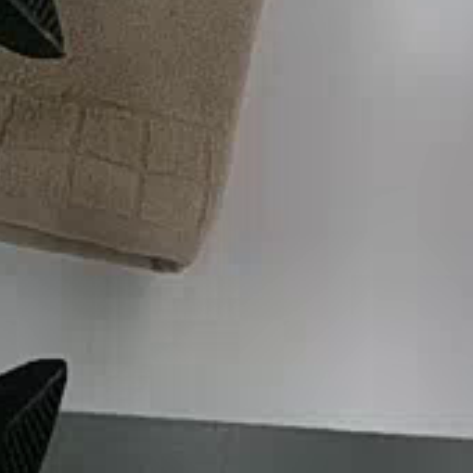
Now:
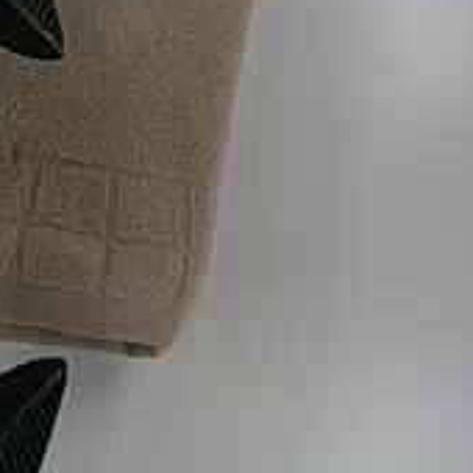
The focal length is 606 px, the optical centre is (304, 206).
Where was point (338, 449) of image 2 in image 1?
[327, 366]
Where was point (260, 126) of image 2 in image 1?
[272, 82]
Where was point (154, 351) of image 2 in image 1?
[178, 268]
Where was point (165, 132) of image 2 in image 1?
[191, 83]
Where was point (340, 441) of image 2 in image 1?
[329, 359]
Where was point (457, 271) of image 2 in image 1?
[441, 221]
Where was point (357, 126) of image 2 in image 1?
[359, 87]
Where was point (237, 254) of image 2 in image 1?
[248, 193]
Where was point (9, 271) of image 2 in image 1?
[62, 192]
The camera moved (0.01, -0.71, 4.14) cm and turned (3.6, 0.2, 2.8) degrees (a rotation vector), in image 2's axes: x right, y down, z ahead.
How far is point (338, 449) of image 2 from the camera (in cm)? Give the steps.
In image 1: (327, 366)
Lens distortion: small
Corrected for the turn = (327, 366) rotated by (-3.6, -0.2, -2.8) degrees = (334, 406)
Disparity in y = 406 - 449 = -43 px
Pixels from centre = 406 - 206 = 200 px
Depth = (focal length * move down - pixels from centre * move ahead) / disparity = (606 * (-0.71) - 200 * 4.14) / (-43) = (-430.26 - 828) / (-43) = -1258.26 / (-43) = 29.3 cm
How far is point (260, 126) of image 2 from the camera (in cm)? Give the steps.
In image 1: (272, 82)
Lens distortion: small
Corrected for the turn = (272, 82) rotated by (-3.6, -0.2, -2.8) degrees = (265, 123)
Disparity in x = 265 - 260 = 5 px, too small to triangulate
Estimated depth: about 29.1 cm
